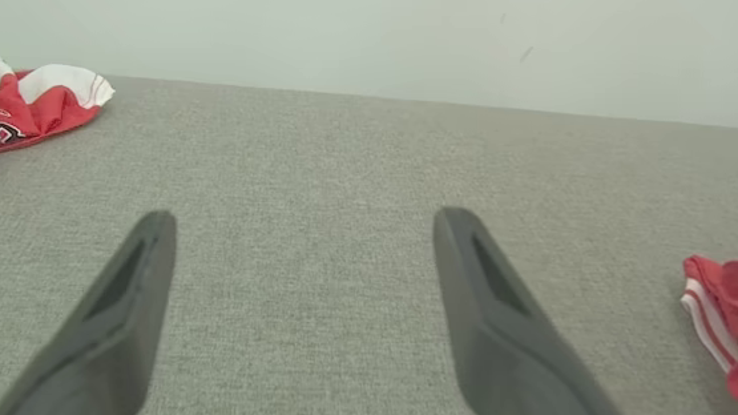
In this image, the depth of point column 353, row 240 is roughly 302 millimetres.
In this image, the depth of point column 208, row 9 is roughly 605 millimetres.
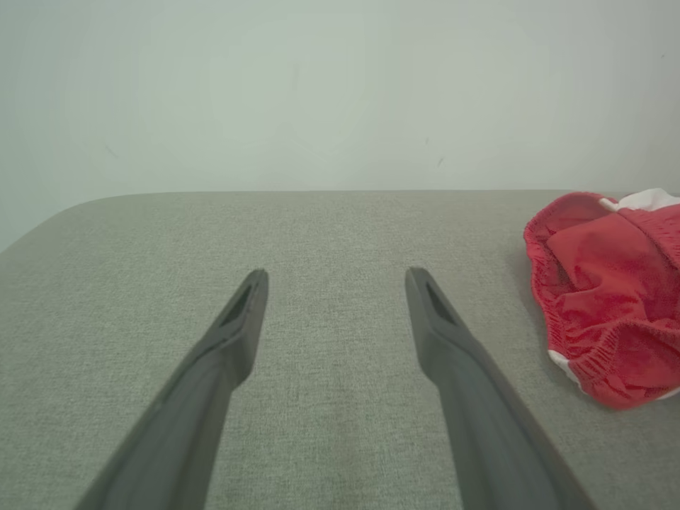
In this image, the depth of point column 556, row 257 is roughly 271 millimetres.
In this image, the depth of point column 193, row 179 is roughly 617 millimetres.
